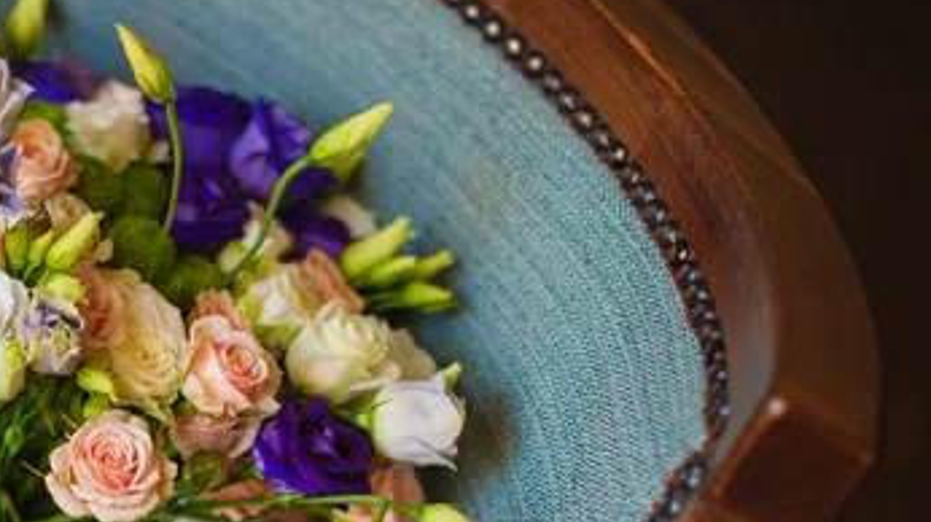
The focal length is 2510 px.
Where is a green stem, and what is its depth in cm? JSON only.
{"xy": [176, 162], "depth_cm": 96.5}
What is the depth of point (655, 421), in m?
0.902
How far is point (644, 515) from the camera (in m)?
0.893
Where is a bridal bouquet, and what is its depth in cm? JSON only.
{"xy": [79, 391], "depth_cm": 97.8}
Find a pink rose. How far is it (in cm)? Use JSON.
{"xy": [111, 472], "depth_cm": 92.9}
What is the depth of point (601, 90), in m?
0.946
